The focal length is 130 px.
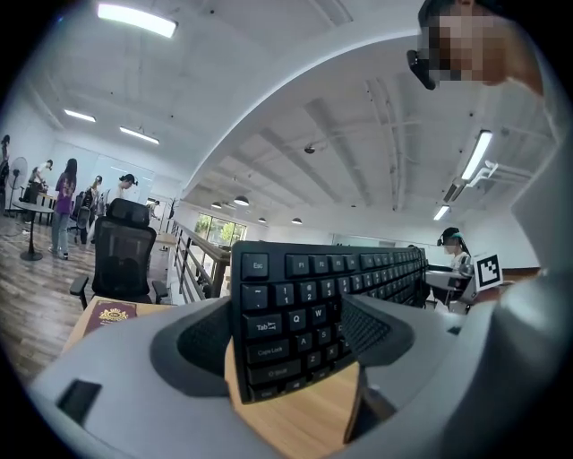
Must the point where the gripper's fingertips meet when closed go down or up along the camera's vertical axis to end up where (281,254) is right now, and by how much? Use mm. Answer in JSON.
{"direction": "up", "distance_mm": 37}

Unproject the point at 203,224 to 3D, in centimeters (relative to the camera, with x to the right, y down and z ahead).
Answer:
(-439.7, -34.0, 660.7)

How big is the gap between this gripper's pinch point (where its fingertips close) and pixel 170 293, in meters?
2.376

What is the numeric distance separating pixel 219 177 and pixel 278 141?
10.935 feet

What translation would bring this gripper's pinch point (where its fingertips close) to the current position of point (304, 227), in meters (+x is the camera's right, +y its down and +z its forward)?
(1.001, -0.242, 6.870)

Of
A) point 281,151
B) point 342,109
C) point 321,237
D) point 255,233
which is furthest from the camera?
point 255,233

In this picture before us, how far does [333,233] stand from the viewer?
631.3 centimetres

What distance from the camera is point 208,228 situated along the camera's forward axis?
6.795 metres

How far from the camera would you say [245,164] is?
4165mm

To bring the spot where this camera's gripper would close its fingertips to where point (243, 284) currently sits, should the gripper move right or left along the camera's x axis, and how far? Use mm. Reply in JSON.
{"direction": "left", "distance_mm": 33}

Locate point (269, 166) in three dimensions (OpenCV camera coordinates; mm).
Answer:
(-523, -2169, 4255)

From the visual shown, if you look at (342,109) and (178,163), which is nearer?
(342,109)

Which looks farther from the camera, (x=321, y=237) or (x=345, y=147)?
(x=321, y=237)

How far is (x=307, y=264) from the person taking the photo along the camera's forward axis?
3.72 inches

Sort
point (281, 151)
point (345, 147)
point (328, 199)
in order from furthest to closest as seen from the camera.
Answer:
point (328, 199), point (281, 151), point (345, 147)

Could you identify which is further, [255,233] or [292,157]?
[255,233]

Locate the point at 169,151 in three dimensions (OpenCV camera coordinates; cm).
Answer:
(-384.8, -265.7, 326.4)

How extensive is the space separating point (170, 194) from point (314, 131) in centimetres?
479.0

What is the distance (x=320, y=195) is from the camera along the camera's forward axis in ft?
18.389

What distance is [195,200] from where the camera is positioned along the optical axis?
5908mm

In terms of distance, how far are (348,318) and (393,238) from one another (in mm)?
6020

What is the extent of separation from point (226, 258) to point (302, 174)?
430.7cm

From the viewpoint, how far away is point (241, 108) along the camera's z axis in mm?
2149

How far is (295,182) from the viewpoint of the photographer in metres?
4.992

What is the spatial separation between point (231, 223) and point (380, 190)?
7.308 metres

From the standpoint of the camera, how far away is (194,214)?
619.0cm

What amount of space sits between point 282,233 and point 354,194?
4320 millimetres
